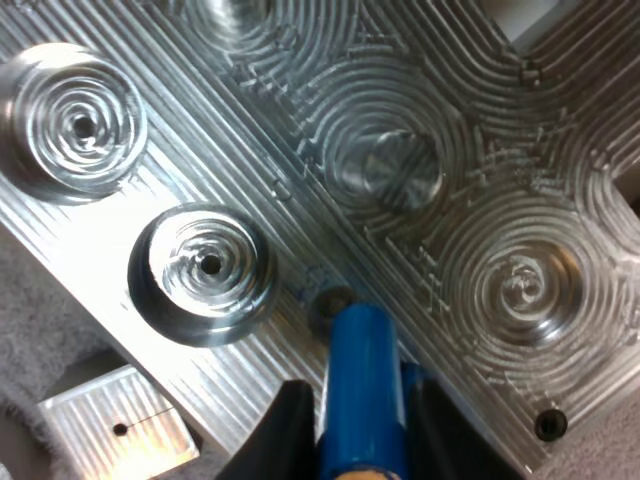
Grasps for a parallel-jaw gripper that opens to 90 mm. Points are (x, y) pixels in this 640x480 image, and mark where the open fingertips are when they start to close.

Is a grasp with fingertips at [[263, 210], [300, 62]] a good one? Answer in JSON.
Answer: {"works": false, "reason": "slips"}

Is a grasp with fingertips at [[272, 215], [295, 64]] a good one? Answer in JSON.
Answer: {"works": false, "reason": "slips"}

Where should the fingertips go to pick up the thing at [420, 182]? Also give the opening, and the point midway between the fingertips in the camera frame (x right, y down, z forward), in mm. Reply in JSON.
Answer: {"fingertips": [[359, 232], [396, 88]], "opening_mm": 37, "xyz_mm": [13, -22, 152]}

